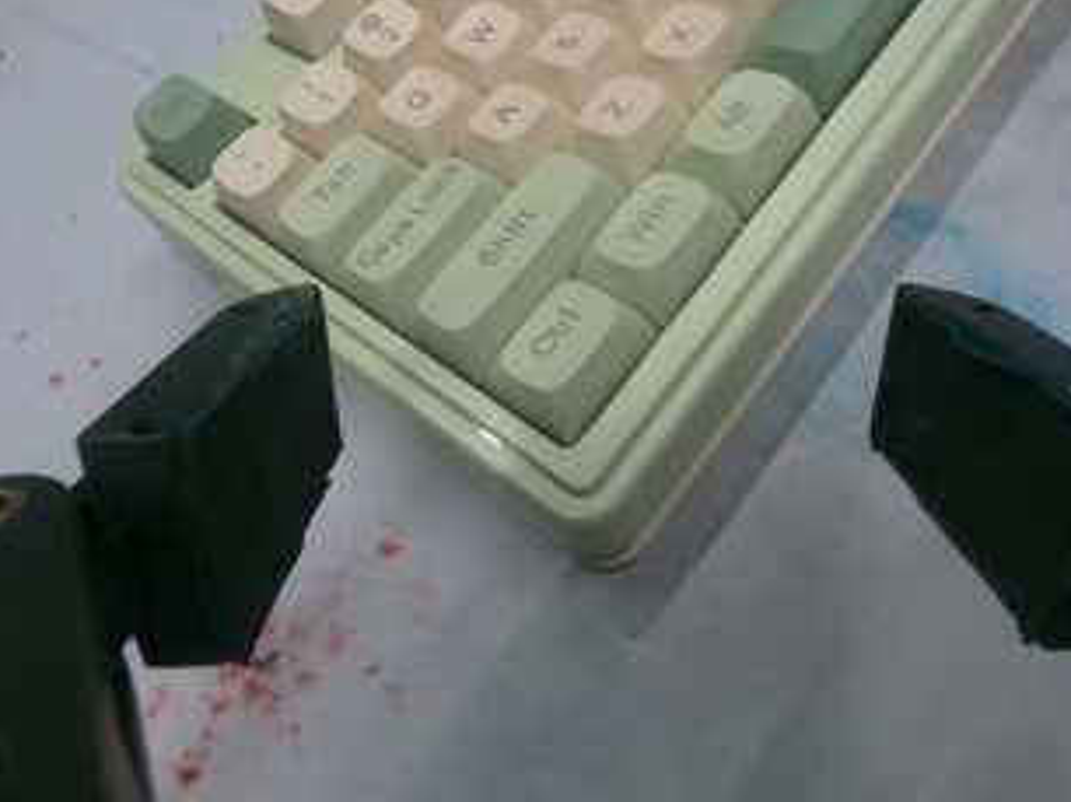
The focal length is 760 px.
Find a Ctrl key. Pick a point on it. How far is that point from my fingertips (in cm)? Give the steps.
Where the fingertips would meet: at (601, 349), depth ≈ 10.8 cm
Ctrl key: at (575, 351), depth ≈ 11.1 cm
Ahead = object depth - fingertip depth = 11.1 - 10.8 = 0.3 cm
Right of the fingertips ≈ -0.4 cm
Down from the fingertips ≈ 0.0 cm
Straight-line distance = √(ahead² + right² + down²) = √(0.3² + (-0.4)² + 0.0²) = 0.5 cm
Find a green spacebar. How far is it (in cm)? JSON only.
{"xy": [831, 26], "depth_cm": 12.5}
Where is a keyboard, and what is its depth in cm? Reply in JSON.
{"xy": [568, 159], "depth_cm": 12.7}
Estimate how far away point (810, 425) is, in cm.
12.6
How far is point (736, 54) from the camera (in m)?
0.13
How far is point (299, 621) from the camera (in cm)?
13.7
